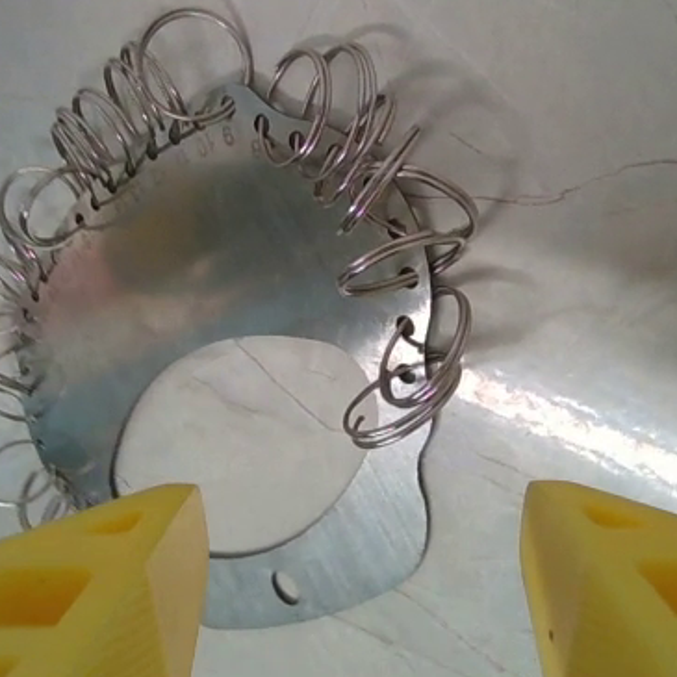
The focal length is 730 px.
State the lateral offset of the round metal plate at column 216, row 247 with respect to the gripper tips.
left 1.3 inches

How far is the round metal plate at column 216, row 247 in front of your fingers, counting only the direction they point?
approx. 3.2 inches

